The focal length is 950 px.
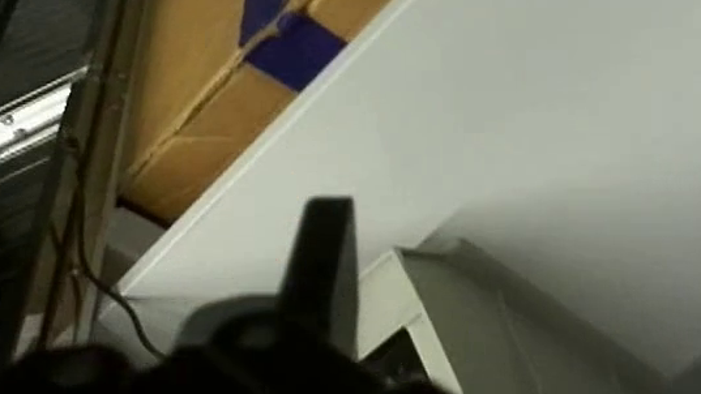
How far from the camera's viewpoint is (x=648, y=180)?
1.777 ft

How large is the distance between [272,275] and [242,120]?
0.138 m

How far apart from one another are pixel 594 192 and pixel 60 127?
388mm

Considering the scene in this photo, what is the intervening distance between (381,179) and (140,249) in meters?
0.193

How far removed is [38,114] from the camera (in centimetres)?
76.8

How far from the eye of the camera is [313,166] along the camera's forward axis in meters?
0.538

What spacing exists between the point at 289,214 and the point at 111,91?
279 millimetres

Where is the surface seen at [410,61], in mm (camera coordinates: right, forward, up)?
(32, 499, 71)

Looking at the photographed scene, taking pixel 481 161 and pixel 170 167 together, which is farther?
pixel 170 167

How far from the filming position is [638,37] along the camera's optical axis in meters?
0.486

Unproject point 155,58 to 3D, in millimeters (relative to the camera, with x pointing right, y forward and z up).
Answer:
(-155, 794, 113)

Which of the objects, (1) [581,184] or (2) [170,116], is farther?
(2) [170,116]

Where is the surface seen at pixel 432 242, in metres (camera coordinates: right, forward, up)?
(0.050, 0.568, -0.027)

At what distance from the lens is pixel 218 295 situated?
1.987 ft

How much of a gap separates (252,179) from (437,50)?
130mm

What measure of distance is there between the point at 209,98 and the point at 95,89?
14.1cm

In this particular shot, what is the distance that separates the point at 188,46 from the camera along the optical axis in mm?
748

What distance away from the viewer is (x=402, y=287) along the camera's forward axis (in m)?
0.525

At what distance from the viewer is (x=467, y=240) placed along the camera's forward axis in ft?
1.858

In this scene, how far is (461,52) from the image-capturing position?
49.4cm

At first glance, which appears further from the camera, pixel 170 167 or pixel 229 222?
pixel 170 167
